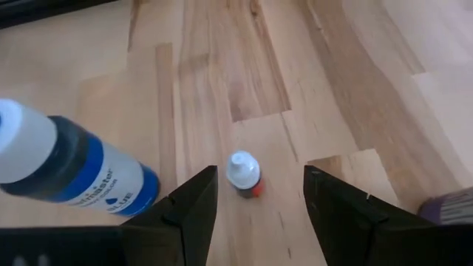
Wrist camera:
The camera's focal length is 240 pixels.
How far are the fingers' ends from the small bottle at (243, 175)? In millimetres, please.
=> 14 millimeters
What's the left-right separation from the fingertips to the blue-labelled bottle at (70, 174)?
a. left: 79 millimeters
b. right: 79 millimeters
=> a
